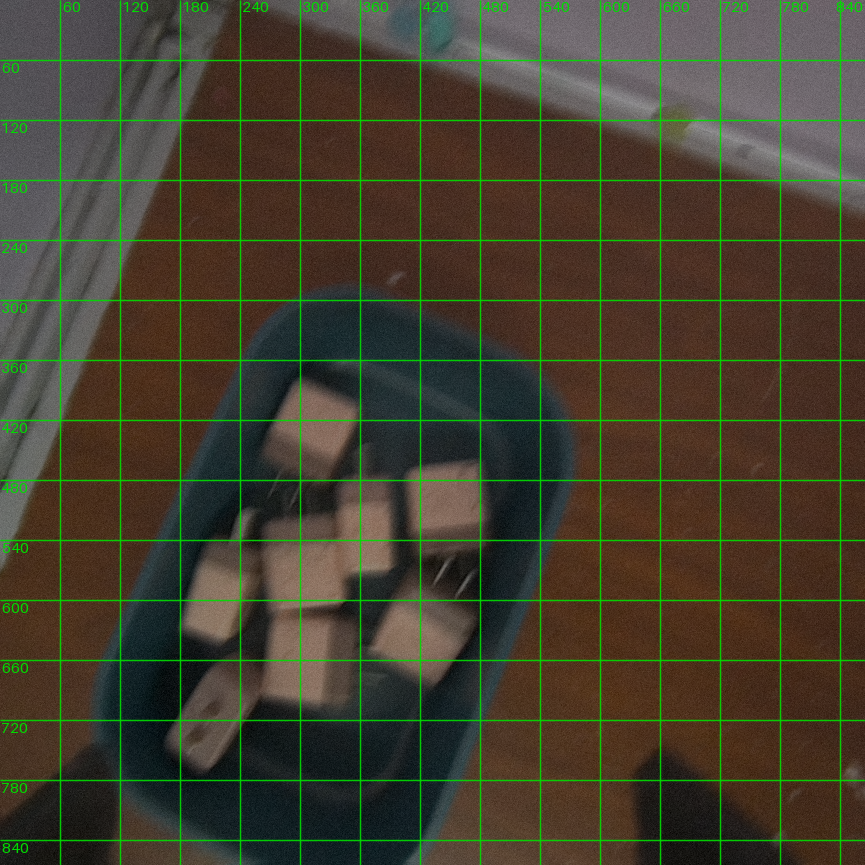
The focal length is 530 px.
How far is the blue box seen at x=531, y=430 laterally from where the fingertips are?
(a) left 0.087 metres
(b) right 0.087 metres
(b)
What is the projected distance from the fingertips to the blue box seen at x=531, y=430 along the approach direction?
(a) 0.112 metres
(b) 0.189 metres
(b)
